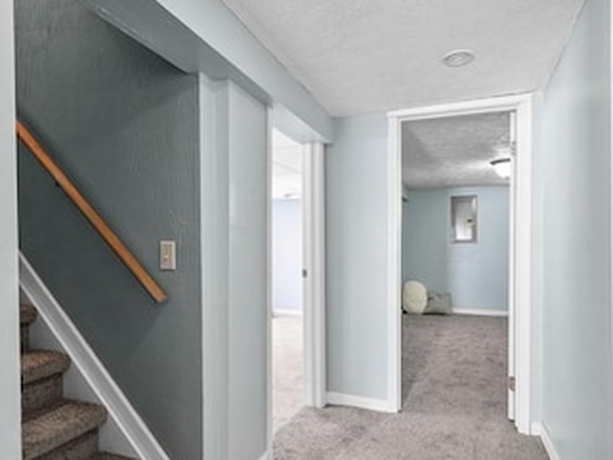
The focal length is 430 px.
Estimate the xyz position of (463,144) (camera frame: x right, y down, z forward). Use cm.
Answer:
(159, -87, 432)

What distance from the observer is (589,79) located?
1565 millimetres

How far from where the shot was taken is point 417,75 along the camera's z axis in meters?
2.29

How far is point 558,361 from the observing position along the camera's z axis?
2150 mm

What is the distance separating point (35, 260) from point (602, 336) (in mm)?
2449

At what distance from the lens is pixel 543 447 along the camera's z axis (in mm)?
2386

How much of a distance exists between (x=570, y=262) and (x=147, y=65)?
2044mm

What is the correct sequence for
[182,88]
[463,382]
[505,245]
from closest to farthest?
[182,88], [463,382], [505,245]

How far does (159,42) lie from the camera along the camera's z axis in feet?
4.93

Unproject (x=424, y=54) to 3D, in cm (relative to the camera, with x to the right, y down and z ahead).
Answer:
(56, -84, 204)

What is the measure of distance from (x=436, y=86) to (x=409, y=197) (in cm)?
470

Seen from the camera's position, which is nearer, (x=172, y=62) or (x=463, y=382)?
(x=172, y=62)

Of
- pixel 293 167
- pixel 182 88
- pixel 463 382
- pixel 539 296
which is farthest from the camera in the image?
pixel 293 167

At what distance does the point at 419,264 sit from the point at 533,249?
4.64 metres

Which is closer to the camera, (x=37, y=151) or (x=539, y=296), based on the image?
(x=37, y=151)

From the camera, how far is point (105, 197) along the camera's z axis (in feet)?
6.44

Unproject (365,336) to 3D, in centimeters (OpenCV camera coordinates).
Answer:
(41, 74, 297)

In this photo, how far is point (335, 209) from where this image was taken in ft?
10.0

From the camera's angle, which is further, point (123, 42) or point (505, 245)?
point (505, 245)

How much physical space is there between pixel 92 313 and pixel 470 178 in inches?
217

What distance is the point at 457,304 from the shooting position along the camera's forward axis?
6884mm

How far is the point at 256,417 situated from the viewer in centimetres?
212

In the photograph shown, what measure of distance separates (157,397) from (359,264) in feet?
5.22
